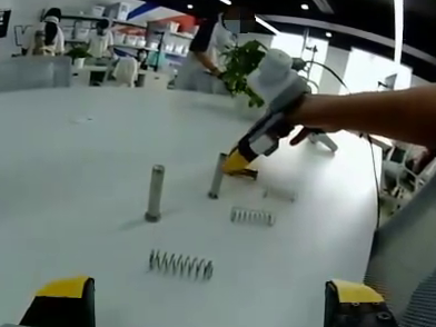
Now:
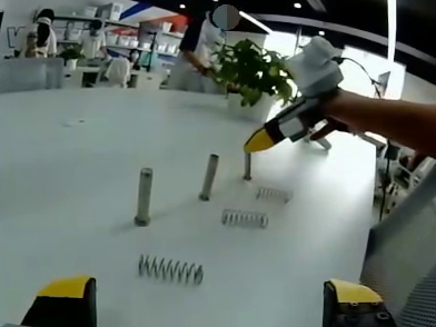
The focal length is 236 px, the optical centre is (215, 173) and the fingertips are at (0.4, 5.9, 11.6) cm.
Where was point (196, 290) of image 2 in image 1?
[204, 286]
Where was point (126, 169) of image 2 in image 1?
[135, 167]
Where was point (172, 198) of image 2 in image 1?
[182, 195]
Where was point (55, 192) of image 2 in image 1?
[63, 189]
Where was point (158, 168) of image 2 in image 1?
[169, 165]
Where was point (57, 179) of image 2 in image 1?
[66, 176]
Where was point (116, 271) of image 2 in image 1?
[123, 268]
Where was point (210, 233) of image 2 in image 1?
[219, 229]
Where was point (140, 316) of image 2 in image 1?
[149, 311]
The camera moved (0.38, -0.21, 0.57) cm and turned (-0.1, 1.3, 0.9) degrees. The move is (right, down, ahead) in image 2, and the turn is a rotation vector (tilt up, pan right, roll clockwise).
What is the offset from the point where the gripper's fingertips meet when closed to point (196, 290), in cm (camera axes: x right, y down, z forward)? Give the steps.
Match in image 1: (204, 286)
Lens distortion: too large to triangulate
Estimated depth: about 16.9 cm
Right of the camera: about -1.4 cm
Down from the camera: about 9.2 cm
From the fingertips = (right, down, depth) - fingertips = (-1.4, 9.2, 16.9) - (0.4, 5.9, 11.6) = (-1.8, 3.3, 5.3) cm
Between the fingers? no
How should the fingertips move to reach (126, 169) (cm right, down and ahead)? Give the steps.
Match in image 1: (135, 167)
Lens distortion: small
Corrected for the turn = (135, 167) rotated by (0.1, -1.3, -0.9) degrees = (129, 168)
Shift in x = 129 - 126 = 3 px, too small to triangulate
Estimated depth: about 32.6 cm
Right of the camera: about -12.9 cm
Down from the camera: about -0.6 cm
From the fingertips = (right, down, depth) - fingertips = (-12.9, -0.6, 32.6) - (0.4, 5.9, 11.6) = (-13.3, -6.5, 21.0) cm
Between the fingers? no
